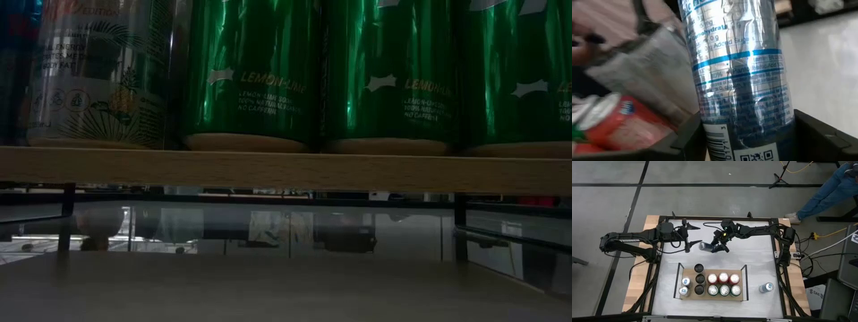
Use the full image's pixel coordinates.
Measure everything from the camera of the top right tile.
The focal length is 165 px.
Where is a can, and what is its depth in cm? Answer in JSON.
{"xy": [737, 102], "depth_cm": 7.4}
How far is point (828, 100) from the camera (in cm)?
25.7
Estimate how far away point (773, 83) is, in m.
0.078
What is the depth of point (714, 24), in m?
0.076
